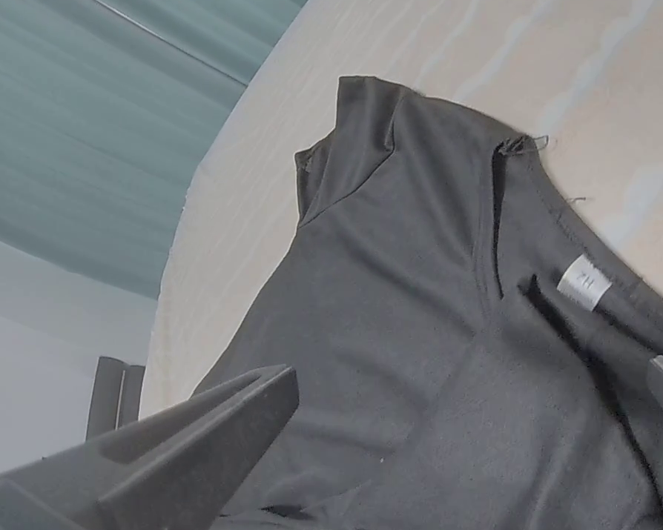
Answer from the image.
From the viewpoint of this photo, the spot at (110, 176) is 194.1 centimetres away.
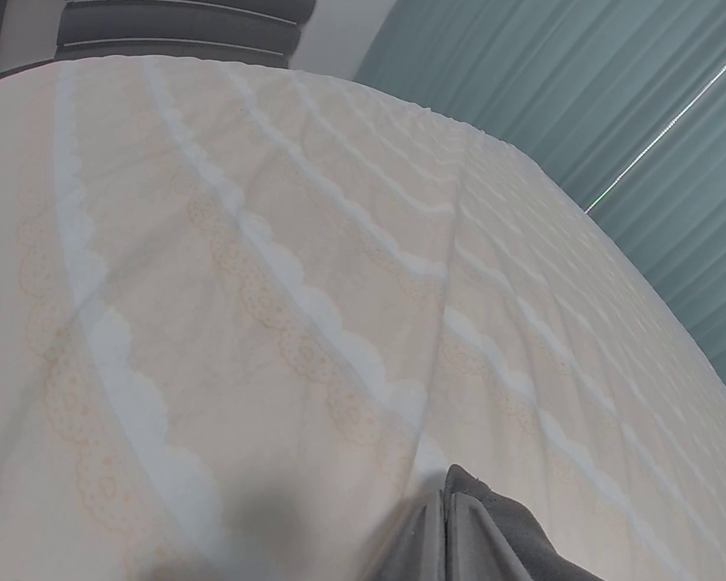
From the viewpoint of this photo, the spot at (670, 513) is 11.9 centimetres away.
